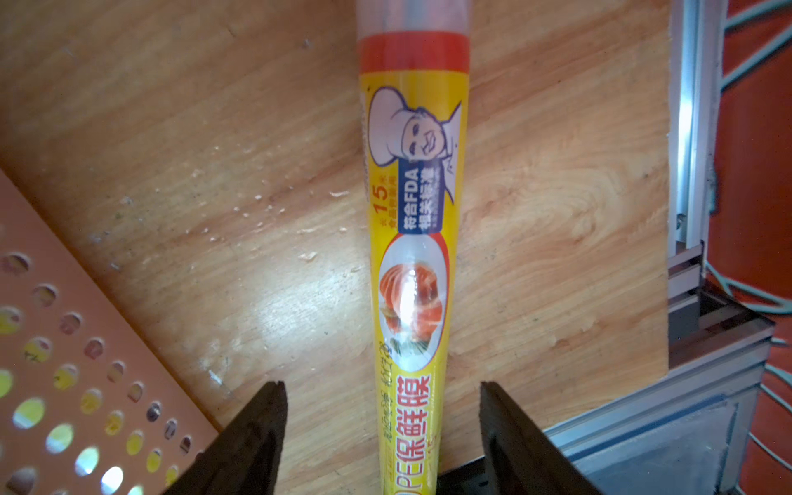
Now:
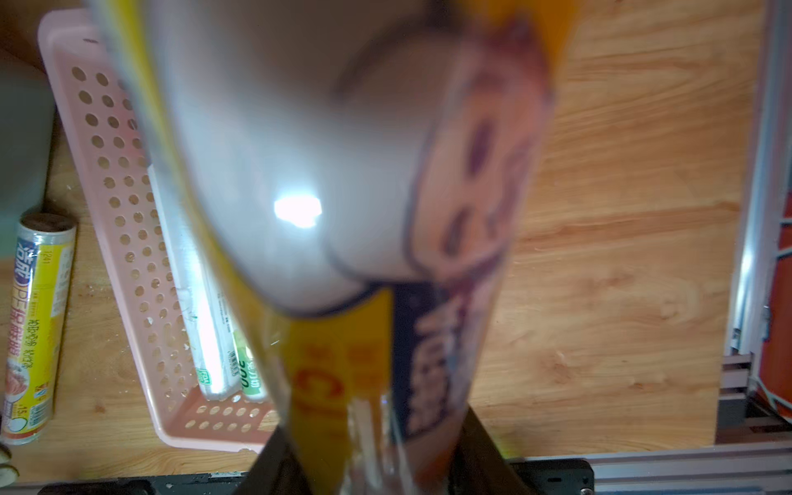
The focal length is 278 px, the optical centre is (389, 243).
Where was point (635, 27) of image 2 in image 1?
out of view
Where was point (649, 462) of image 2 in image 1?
[596, 417]
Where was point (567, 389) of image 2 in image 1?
[469, 381]
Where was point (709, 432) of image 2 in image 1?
[663, 361]
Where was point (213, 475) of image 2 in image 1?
out of view
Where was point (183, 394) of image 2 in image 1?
out of view
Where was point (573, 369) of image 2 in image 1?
[467, 355]
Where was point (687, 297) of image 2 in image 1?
[605, 196]
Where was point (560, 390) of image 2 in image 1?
[460, 386]
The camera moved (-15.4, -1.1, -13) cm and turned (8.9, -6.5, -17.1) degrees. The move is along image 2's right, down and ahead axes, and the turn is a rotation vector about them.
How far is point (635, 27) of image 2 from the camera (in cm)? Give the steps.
In image 1: out of view, so can't triangulate
Depth by eye ≈ 22.4 cm
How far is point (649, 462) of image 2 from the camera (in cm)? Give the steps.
In image 1: (596, 417)
Lens distortion: small, but non-square pixels can throw off triangulation
Depth by eye ≈ 32.8 cm
